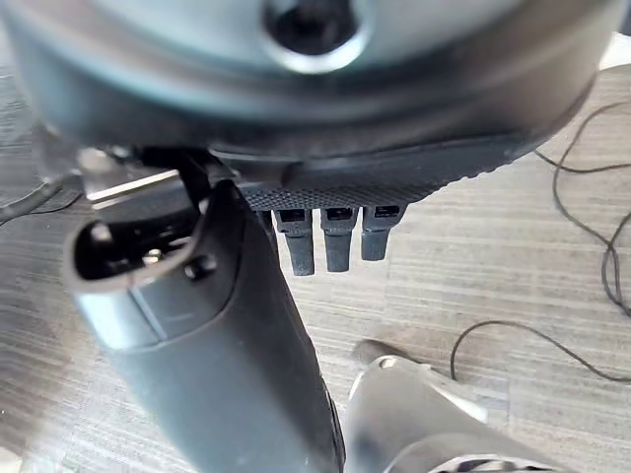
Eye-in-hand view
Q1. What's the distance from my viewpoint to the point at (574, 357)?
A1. 547 millimeters

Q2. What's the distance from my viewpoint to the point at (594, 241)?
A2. 583 millimeters

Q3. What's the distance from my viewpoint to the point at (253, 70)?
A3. 42 millimeters

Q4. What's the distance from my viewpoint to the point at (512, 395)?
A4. 553 millimeters

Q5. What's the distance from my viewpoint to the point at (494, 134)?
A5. 58 millimeters

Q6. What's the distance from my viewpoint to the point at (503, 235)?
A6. 620 millimeters

